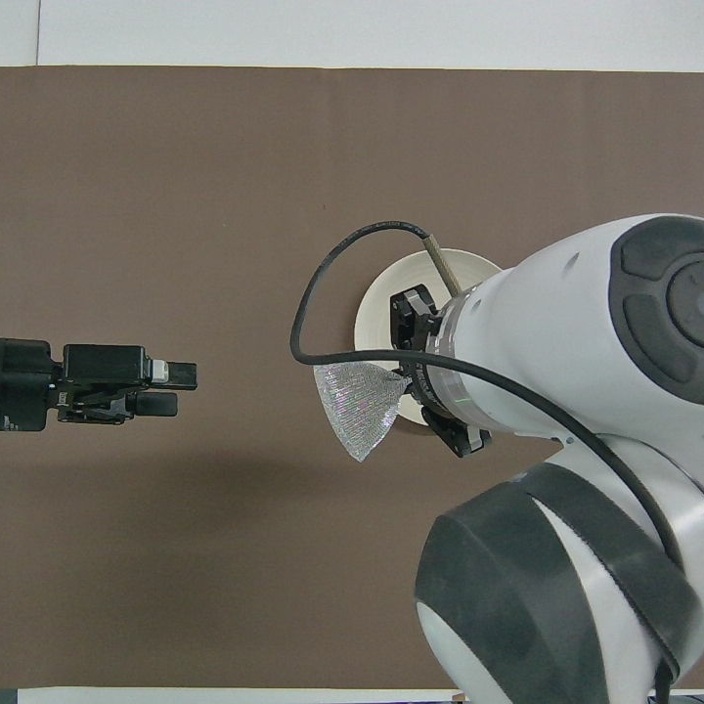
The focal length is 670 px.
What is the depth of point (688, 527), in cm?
25.4
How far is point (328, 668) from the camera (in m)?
0.81
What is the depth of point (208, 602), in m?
0.82
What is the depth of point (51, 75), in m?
0.89
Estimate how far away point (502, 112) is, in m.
0.89
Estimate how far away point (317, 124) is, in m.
0.89
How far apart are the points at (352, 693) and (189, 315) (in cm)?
50.9
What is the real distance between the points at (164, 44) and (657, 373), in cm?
86.4
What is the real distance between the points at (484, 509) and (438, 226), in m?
0.65
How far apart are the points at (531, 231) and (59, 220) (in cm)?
61.9
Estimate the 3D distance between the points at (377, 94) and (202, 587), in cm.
67.4
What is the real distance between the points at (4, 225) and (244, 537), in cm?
51.1
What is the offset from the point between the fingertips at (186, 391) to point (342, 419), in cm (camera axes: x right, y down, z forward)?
13.5, 2.1, -4.1
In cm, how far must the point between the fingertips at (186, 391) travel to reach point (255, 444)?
27.2
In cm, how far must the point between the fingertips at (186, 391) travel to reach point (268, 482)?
29.1
